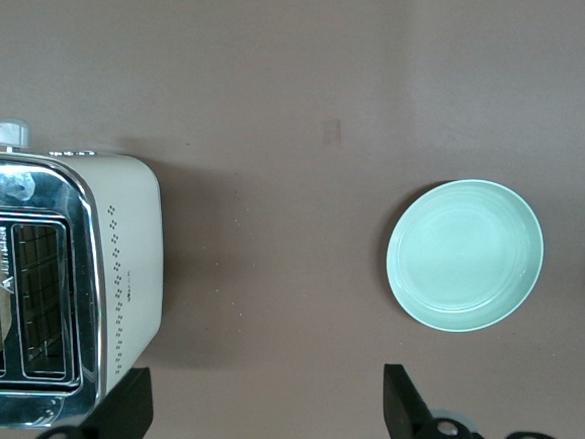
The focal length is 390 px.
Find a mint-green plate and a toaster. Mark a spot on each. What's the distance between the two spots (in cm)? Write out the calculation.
Mint-green plate: pixel (466, 255), depth ≈ 50.8 cm
Toaster: pixel (65, 235), depth ≈ 32.0 cm
Gap in the image plane ≈ 41.2 cm
Depth gap = 50.8 - 32.0 = 18.8 cm
Distance = √(gap in the image plane² + depth gap²) = √(41.2² + 18.8²) = 45.3 cm
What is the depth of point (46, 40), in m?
0.461
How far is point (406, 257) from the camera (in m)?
0.504
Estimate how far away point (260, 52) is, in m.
0.465
